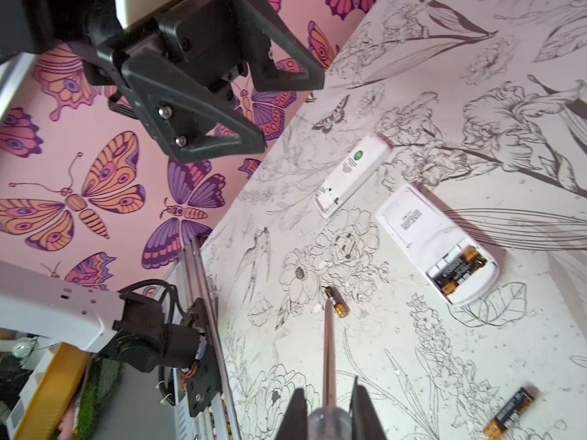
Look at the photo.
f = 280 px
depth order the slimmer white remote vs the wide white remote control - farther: the slimmer white remote
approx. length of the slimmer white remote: 129 mm
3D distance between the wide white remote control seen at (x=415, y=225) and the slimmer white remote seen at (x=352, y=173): 136 mm
